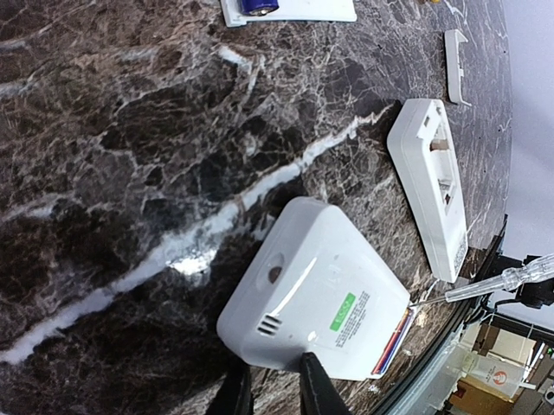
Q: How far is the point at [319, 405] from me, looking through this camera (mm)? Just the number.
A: 61
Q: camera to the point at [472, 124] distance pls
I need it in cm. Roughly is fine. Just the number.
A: 23
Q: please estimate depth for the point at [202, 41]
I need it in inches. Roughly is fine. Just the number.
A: 3
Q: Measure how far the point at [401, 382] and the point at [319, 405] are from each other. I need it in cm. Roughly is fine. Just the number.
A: 25
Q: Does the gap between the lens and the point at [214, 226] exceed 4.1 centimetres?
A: yes
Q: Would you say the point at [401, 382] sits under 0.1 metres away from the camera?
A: no
